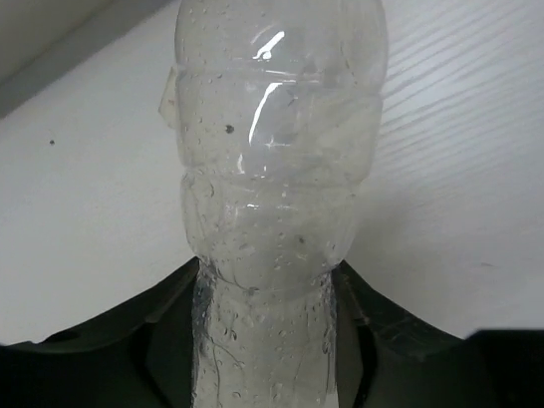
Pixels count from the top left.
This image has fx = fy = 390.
Does the spot at pixel [303, 7] appear deeper in the image than the spot at pixel [93, 301]? Write 1 for yes and 0 for no. Answer: 0
depth from camera for the spot at pixel [535, 183]
(Unit: meters) A rough figure will do. Answer: 0.17 meters
What is the distance between the camera and the spot at pixel [72, 15], in meters? A rough figure will do. Answer: 0.23 meters
The spot at pixel [340, 44] is how far from the camera, in meters? A rough figure will do. Answer: 0.14 meters
distance camera the spot at pixel [142, 224]
(Unit: meters) A rough figure will do. Answer: 0.23 meters
How much distance lies between the spot at pixel [535, 183] and the spot at pixel [72, 15], point to point, in meters? A rough figure will do. Answer: 0.26 meters
What's the spatial distance between the spot at pixel [303, 7] and the spot at pixel [331, 17], in meters? A rough figure will do. Answer: 0.01 meters
